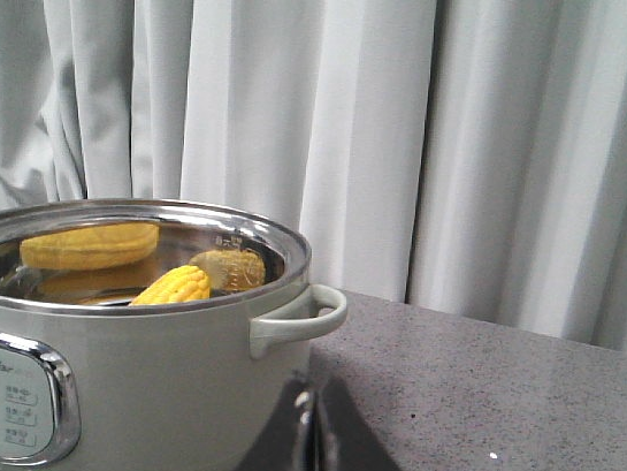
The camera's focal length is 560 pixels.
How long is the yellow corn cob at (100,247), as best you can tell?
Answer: 0.110 meters
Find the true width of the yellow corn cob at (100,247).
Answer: 0.035 meters
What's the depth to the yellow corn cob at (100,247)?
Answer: 0.469 meters
